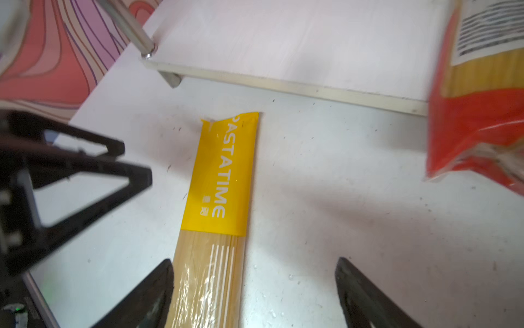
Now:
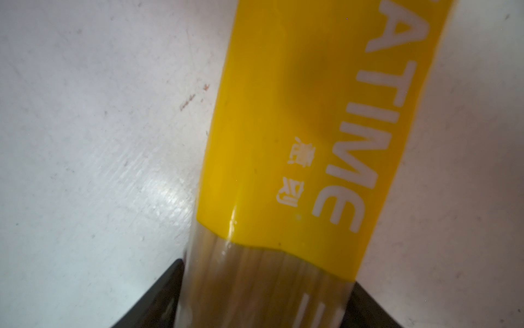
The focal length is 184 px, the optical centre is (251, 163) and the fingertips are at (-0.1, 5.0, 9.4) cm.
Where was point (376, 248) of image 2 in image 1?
[261, 236]
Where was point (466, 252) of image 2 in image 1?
[304, 229]
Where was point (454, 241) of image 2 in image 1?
[296, 225]
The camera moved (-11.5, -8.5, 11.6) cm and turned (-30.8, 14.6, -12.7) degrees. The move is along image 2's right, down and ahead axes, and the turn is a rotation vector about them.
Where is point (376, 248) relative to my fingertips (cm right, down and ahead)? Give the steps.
Match in image 1: (261, 236)
Lens distortion: small
Corrected for the turn = (261, 236) rotated by (30.8, -14.6, 12.7) degrees = (209, 129)
Disparity in x = 209 - 376 = -167 px
Pixels from centre = 209 - 251 = -42 px
Depth = (focal length · move right - pixels from centre · move ahead) / disparity = (184 · (-11.5) - (-42) · 11.6) / (-167) = (-2116 - (-487.2)) / (-167) = -1628.8 / (-167) = 9.8 cm
Right of the camera ≈ 6.7 cm
Down from the camera ≈ 4.2 cm
From the fingertips = (right, down, depth) - fingertips = (6.7, 4.2, 9.8) - (-0.1, 5.0, 9.4) = (6.8, -0.8, 0.4) cm
Between the fingers? no
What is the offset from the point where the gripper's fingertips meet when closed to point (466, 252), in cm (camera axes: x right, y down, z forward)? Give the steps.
Match in image 1: (304, 229)
Lens distortion: small
Corrected for the turn = (304, 229) rotated by (30.8, -14.6, 12.7) degrees = (250, 131)
Disparity in x = 250 - 466 = -216 px
Pixels from centre = 250 - 251 = -1 px
Depth = (focal length · move right - pixels from centre · move ahead) / disparity = (184 · (-11.5) - (-1) · 11.6) / (-216) = (-2116 - (-11.6)) / (-216) = -2104.4 / (-216) = 9.7 cm
Right of the camera ≈ 11.4 cm
Down from the camera ≈ 4.4 cm
From the fingertips = (right, down, depth) - fingertips = (11.4, 4.4, 9.7) - (-0.1, 5.0, 9.4) = (11.5, -0.6, 0.3) cm
Between the fingers? no
